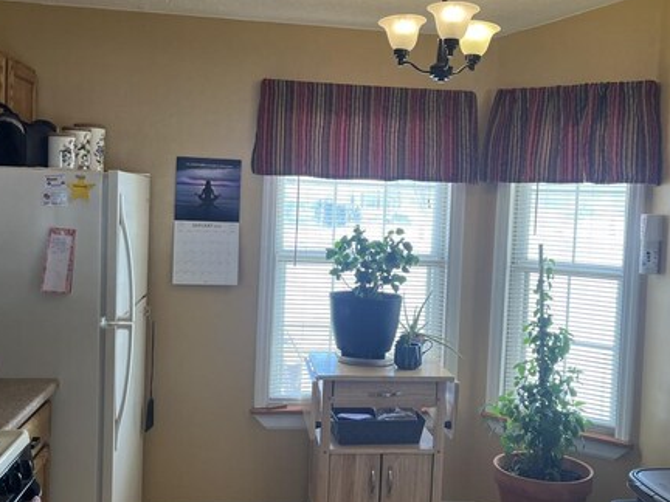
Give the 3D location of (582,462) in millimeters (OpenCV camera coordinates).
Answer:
(1103, 944, 3343)

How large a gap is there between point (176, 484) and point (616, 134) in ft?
8.57

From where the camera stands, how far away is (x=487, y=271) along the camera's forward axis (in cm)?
373

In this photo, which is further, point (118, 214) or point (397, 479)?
point (397, 479)

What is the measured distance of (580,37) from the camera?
11.2 feet

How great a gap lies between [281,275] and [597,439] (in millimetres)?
1656

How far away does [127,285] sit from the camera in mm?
2898

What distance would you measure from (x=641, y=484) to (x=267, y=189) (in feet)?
6.72

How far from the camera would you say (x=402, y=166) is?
143 inches

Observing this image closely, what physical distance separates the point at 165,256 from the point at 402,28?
1.70 m

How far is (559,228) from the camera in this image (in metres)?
3.55

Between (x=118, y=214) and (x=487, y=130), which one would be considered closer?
(x=118, y=214)

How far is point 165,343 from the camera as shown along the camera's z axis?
3603 mm

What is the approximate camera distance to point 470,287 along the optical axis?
3763 mm

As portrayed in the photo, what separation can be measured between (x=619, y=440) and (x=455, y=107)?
1.72 meters

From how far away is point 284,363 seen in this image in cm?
373

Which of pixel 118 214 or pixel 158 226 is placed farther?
pixel 158 226

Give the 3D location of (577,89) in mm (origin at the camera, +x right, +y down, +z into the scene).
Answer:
(1099, -733, 3387)

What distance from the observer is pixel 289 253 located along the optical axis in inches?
146

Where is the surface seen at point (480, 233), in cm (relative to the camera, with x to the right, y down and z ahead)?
(72, -9, 375)

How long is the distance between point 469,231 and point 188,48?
1614mm
